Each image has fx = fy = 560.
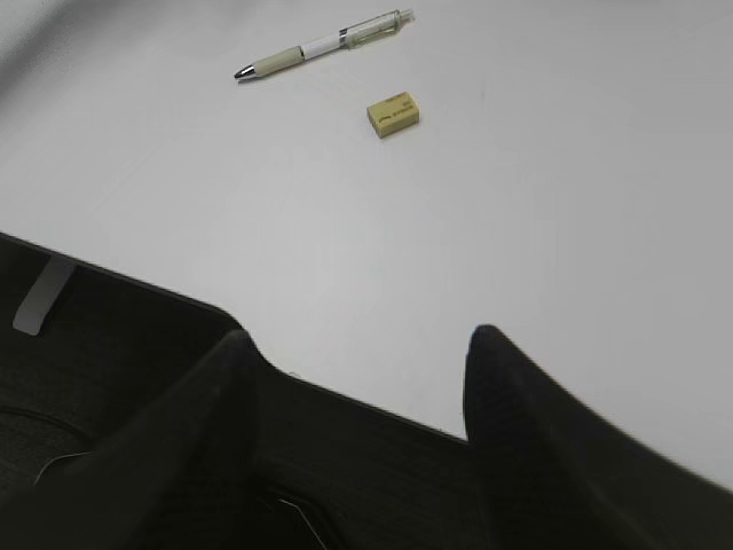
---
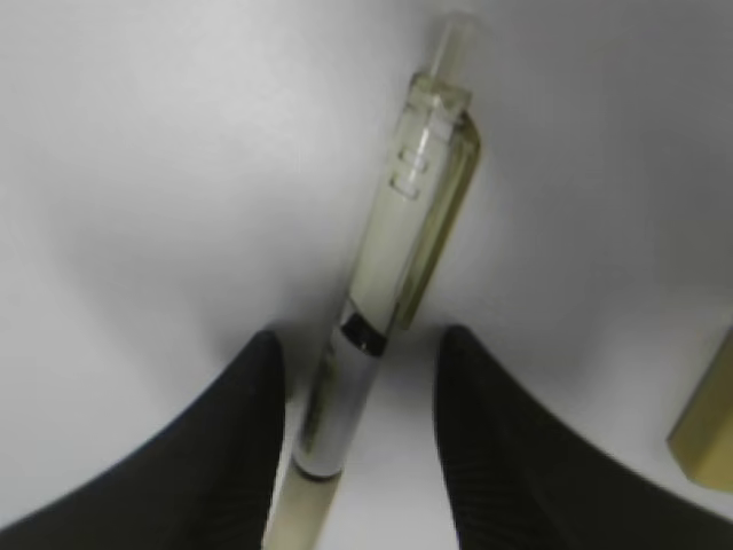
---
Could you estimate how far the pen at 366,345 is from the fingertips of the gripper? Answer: 1.6 cm.
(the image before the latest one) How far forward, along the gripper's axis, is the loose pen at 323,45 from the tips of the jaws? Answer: 35.3 cm.
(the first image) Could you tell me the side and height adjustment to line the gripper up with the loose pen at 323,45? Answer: Left: 2.3 cm, up: 4.1 cm.
